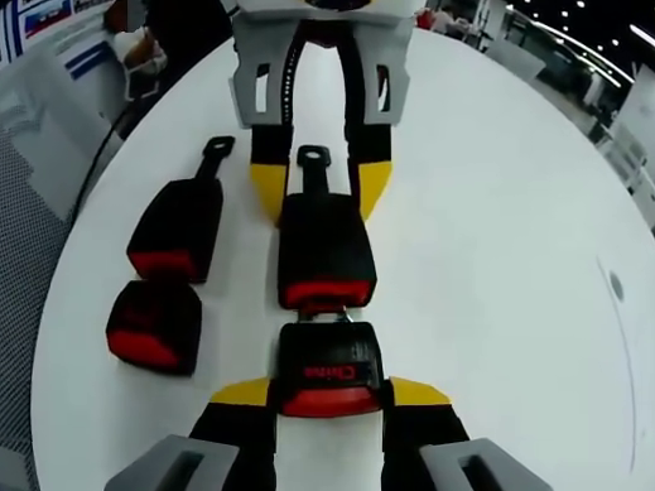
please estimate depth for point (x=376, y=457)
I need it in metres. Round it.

0.11 m

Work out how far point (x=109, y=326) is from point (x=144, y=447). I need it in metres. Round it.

0.08 m

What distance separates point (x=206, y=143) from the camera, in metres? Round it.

0.24 m

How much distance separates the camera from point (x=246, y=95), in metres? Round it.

0.13 m

